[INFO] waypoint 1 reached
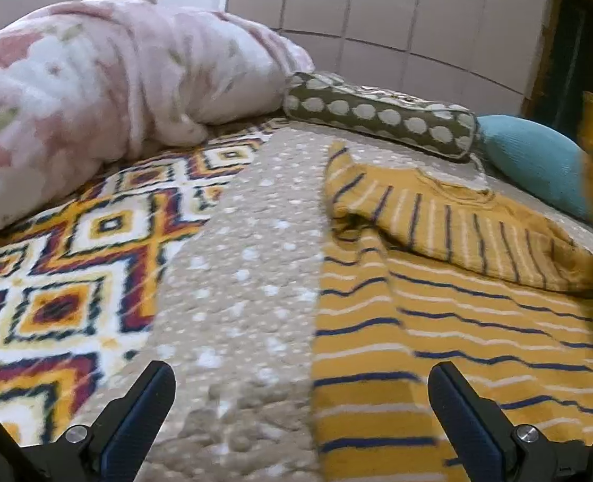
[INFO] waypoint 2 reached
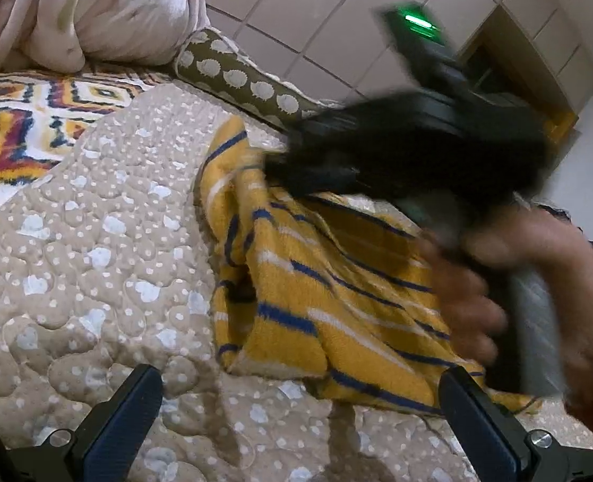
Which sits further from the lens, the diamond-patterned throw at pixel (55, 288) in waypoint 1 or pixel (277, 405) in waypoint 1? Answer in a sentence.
Between pixel (277, 405) in waypoint 1 and the diamond-patterned throw at pixel (55, 288) in waypoint 1, the object deeper in the scene is the diamond-patterned throw at pixel (55, 288) in waypoint 1.
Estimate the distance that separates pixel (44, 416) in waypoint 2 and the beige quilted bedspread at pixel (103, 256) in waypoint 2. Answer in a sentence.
Measured in 3D, the distance from pixel (44, 416) in waypoint 2 to the beige quilted bedspread at pixel (103, 256) in waypoint 2 is 84 mm.
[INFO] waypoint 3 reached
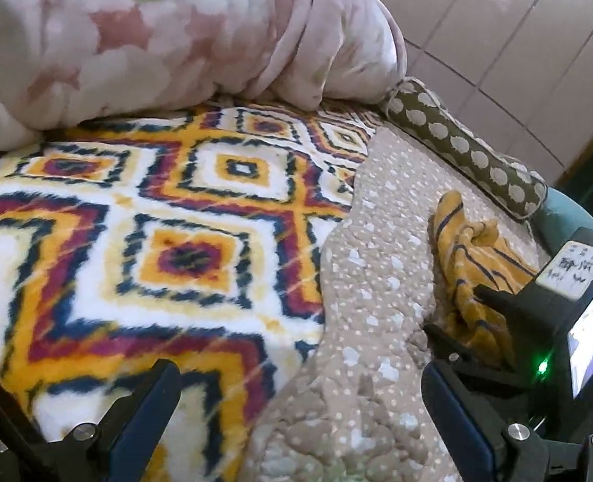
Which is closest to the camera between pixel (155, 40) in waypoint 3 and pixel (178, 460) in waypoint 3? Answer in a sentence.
When pixel (155, 40) in waypoint 3 and pixel (178, 460) in waypoint 3 are compared by distance to the camera, the closer is pixel (178, 460) in waypoint 3.
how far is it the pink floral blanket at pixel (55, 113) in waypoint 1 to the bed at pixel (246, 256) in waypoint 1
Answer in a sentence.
The distance from the pink floral blanket at pixel (55, 113) in waypoint 1 to the bed at pixel (246, 256) in waypoint 1 is 276 mm.
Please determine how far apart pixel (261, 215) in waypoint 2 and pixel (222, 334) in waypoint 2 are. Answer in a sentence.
The 3D distance between pixel (261, 215) in waypoint 2 and pixel (222, 334) in waypoint 2 comes to 57 mm.
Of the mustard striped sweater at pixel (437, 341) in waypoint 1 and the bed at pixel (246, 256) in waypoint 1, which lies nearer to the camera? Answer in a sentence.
Of the bed at pixel (246, 256) in waypoint 1 and the mustard striped sweater at pixel (437, 341) in waypoint 1, the one nearer the lens is the mustard striped sweater.
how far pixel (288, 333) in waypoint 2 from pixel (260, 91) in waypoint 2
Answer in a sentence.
The segment joining pixel (288, 333) in waypoint 2 and pixel (260, 91) in waypoint 2 has a length of 519 mm.
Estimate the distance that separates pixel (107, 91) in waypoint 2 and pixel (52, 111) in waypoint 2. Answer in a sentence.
The Euclidean distance from pixel (107, 91) in waypoint 2 to pixel (52, 111) in waypoint 2 measures 127 mm.
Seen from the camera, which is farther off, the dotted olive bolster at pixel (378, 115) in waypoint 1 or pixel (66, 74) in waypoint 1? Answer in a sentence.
Between pixel (66, 74) in waypoint 1 and the dotted olive bolster at pixel (378, 115) in waypoint 1, the one that lies farther from the camera is the dotted olive bolster at pixel (378, 115) in waypoint 1.
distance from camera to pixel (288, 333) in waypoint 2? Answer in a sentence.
The camera depth at pixel (288, 333) in waypoint 2 is 115 mm.
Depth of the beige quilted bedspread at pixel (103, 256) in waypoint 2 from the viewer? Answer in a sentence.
The camera sees the beige quilted bedspread at pixel (103, 256) in waypoint 2 at a depth of 136 mm.
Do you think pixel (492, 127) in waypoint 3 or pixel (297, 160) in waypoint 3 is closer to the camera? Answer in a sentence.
Measured from the camera, the closer of pixel (492, 127) in waypoint 3 and pixel (297, 160) in waypoint 3 is pixel (297, 160) in waypoint 3.
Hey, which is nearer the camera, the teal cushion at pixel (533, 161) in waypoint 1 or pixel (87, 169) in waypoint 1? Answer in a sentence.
Between the teal cushion at pixel (533, 161) in waypoint 1 and pixel (87, 169) in waypoint 1, the one more in the foreground is pixel (87, 169) in waypoint 1.
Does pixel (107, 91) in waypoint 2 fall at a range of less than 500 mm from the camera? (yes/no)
Yes.
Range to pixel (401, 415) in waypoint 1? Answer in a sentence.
Pixel (401, 415) in waypoint 1 is at a depth of 143 mm.
